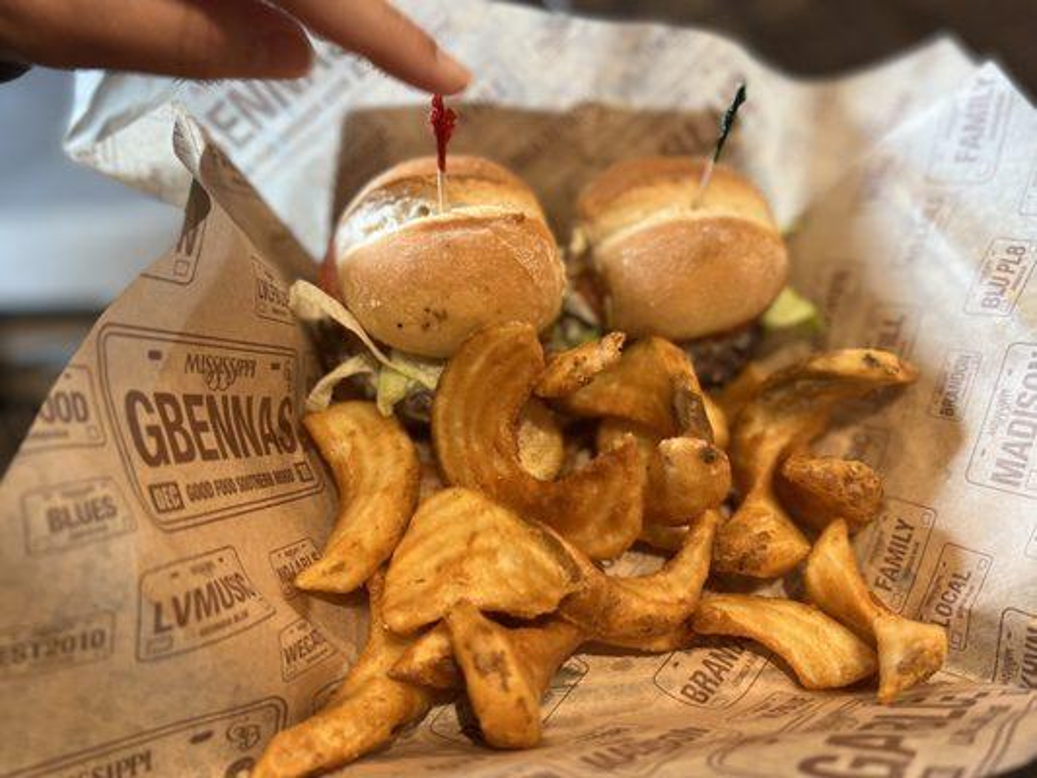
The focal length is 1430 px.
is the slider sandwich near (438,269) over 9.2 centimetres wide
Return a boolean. False
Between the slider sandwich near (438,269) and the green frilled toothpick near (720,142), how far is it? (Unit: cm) 10.4
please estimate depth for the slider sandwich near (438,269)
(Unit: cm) 44.1
